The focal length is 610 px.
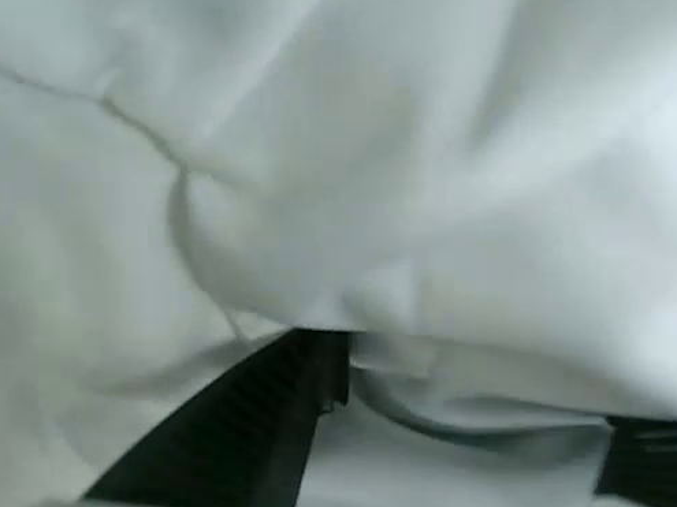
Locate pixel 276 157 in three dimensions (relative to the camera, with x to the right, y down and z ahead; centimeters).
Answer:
(-1.4, -2.1, 13.9)

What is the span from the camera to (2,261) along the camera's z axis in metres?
0.134

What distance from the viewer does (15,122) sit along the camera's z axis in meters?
0.129

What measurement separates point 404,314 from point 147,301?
0.185 feet

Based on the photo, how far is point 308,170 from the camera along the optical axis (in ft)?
0.454

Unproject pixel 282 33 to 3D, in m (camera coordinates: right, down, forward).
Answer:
(-0.012, -0.047, 0.132)

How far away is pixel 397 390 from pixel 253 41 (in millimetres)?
86

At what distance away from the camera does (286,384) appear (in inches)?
4.82

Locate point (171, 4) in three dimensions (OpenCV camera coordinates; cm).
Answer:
(-3.5, -5.2, 13.2)

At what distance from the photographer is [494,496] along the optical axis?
0.498 ft

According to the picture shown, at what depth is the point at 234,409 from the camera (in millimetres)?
115

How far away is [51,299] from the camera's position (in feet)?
0.444

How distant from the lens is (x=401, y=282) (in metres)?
0.139

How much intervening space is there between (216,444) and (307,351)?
0.103 feet

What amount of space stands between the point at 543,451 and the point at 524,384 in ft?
0.075

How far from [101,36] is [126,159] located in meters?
0.027

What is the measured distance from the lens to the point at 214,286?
14.5 centimetres

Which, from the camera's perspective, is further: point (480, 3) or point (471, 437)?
point (471, 437)

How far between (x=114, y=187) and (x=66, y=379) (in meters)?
0.044
